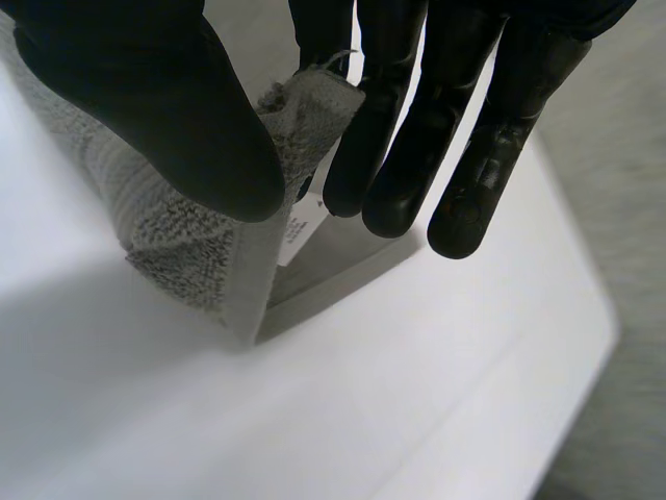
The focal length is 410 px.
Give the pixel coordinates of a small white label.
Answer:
[300,228]

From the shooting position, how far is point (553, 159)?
657 millimetres

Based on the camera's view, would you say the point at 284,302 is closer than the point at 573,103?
Yes

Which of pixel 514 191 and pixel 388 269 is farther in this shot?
pixel 514 191

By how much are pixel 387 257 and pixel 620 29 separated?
0.467m

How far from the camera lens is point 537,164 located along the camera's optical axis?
0.661m

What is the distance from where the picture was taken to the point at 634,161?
585 mm

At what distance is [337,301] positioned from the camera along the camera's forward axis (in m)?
0.400

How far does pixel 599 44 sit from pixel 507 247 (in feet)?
1.039

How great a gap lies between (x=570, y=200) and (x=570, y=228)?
0.155ft

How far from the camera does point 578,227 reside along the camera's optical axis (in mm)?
660

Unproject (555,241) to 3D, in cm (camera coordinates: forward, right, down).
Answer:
(64.6, 35.8, -0.9)

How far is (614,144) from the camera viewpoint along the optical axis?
59.4cm

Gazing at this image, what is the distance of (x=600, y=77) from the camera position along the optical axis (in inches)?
22.93

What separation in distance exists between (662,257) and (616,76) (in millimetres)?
270

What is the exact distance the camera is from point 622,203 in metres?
0.608

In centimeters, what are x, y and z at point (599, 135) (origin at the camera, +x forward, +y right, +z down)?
(60.3, 40.2, -16.4)

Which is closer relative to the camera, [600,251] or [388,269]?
[388,269]
